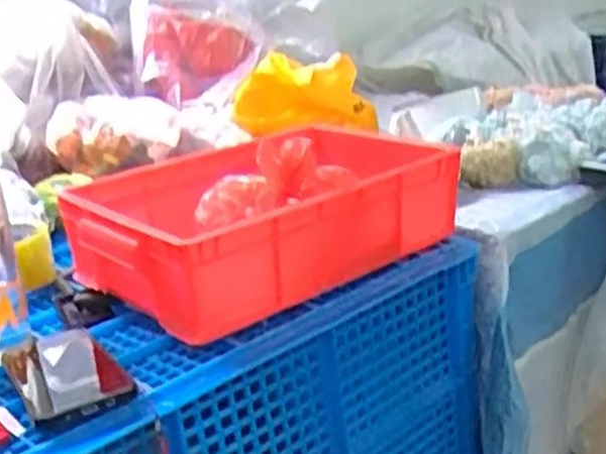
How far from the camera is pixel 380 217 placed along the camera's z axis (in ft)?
2.441

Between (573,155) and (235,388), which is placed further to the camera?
(573,155)

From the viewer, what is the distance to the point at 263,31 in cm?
134.4

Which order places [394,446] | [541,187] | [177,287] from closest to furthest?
[177,287], [394,446], [541,187]

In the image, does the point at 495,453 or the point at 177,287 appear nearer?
the point at 177,287

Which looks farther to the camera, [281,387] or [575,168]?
[575,168]

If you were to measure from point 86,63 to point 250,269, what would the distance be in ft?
2.328

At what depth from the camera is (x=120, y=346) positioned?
738mm

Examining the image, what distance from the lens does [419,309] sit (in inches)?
32.02

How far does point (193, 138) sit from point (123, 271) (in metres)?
0.536

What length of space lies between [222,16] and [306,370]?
0.791 m

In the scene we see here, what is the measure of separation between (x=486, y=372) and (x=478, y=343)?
0.034m

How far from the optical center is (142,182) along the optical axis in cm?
84.9

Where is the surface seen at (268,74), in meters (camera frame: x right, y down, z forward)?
(-0.053, -0.231, 1.209)

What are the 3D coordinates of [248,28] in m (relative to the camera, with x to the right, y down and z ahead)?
(-0.090, -0.331, 1.332)

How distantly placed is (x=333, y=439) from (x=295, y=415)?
0.208 ft

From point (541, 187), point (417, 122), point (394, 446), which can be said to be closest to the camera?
point (394, 446)

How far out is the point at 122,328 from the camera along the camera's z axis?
2.431 feet

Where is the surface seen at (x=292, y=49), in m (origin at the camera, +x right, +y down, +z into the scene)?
(-0.018, -0.305, 1.377)

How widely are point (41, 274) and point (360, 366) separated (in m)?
0.389

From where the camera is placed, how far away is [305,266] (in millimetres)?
727

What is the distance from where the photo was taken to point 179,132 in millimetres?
1211

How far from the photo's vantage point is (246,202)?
2.526 ft
